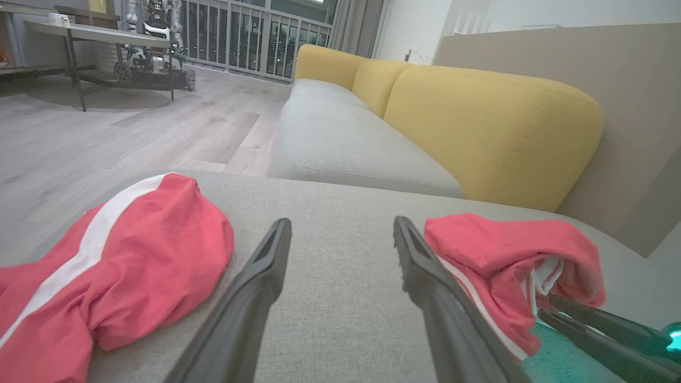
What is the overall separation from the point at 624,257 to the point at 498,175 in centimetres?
34.1

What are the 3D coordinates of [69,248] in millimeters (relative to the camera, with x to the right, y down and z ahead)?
(-244, 41, 223)

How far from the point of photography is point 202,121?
184.6 cm

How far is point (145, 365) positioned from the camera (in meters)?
0.175

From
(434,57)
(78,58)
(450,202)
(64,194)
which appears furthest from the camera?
(78,58)

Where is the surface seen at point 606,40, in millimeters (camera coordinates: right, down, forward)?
(834, -511, 757)

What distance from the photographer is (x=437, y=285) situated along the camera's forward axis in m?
0.073

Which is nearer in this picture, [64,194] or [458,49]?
[64,194]

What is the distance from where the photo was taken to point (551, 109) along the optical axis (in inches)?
26.29

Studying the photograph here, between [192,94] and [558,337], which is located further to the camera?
[192,94]

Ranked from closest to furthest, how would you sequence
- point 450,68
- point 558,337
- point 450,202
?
point 558,337
point 450,202
point 450,68

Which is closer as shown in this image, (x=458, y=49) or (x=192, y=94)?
(x=458, y=49)

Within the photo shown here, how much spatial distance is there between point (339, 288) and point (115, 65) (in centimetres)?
308.5

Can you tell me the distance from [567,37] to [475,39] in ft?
2.014

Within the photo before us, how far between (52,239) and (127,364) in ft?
0.642

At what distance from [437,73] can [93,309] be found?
1.370m

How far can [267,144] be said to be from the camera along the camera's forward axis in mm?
1686

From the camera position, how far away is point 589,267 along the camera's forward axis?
0.725ft

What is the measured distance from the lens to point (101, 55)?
8.091 feet

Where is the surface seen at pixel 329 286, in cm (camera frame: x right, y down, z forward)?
(-1.1, 8.6, 26.6)

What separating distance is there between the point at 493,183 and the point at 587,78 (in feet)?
1.625

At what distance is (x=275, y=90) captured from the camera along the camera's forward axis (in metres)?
3.589

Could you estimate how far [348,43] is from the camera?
3422 millimetres
